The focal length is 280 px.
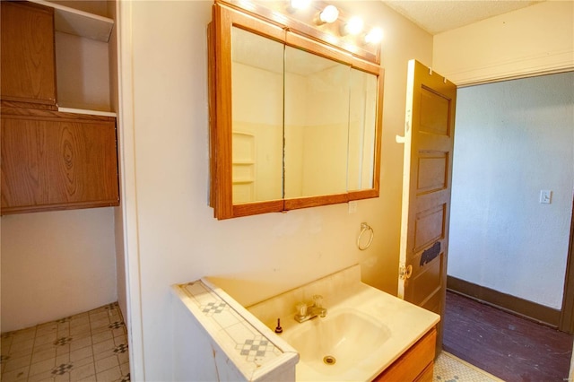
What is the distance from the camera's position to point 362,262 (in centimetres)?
168

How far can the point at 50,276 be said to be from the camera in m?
1.04

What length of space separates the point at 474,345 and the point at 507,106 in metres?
2.03

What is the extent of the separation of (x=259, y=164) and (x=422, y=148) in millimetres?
927

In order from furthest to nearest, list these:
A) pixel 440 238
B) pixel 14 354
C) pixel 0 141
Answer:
pixel 440 238, pixel 14 354, pixel 0 141

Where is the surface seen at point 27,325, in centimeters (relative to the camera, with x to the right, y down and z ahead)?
(-92, 48, 101)

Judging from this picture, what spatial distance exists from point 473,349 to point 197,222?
225cm

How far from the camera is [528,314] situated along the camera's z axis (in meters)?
2.47

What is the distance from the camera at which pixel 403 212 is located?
1.45m

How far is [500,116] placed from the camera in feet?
8.46

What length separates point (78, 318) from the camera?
1113 mm

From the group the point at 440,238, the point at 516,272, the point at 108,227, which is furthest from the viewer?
the point at 516,272

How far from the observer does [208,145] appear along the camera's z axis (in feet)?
3.27

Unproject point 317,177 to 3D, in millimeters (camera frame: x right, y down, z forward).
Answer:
(143, -62, 1357)

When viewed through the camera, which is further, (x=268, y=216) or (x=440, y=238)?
(x=440, y=238)

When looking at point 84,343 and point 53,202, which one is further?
point 84,343

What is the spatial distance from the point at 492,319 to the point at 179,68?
304 cm

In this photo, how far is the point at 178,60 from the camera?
926mm

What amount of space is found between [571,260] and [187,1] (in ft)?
9.90

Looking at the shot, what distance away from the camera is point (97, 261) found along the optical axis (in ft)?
3.78

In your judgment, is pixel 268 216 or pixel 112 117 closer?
pixel 112 117

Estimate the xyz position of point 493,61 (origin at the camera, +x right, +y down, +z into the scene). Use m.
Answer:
(1.27, -0.80, 1.76)

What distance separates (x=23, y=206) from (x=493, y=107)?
3306 millimetres
